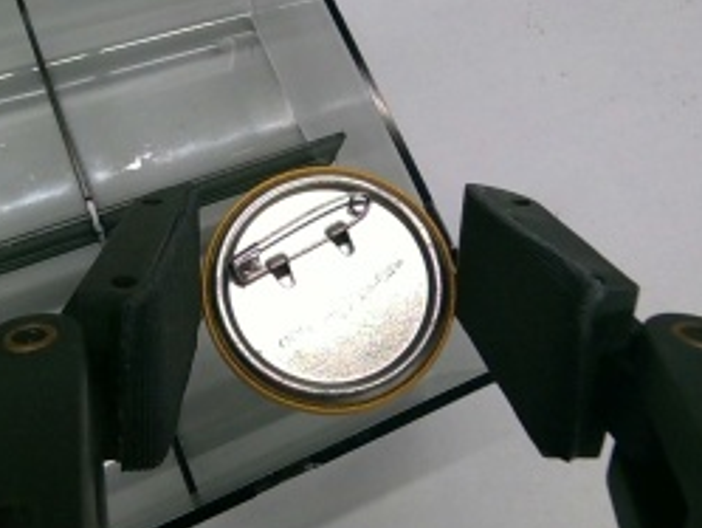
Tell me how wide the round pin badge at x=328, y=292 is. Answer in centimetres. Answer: Somewhere near 4.0 cm.
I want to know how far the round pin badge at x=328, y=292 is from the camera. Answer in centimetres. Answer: It's roughly 9.7 cm from the lens.
